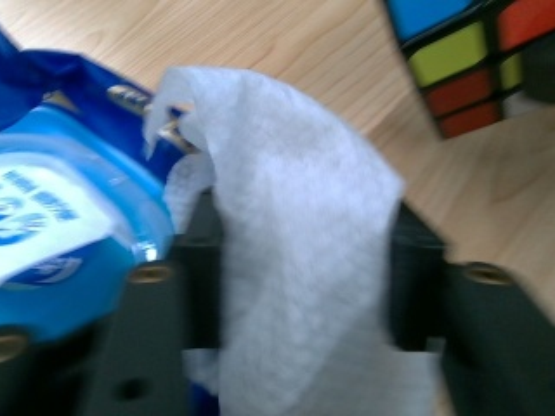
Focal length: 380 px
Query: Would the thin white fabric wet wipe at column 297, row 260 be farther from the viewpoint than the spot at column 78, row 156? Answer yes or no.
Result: no
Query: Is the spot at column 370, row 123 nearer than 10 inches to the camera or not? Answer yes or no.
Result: yes
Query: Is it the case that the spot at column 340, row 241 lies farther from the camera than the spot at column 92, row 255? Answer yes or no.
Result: no
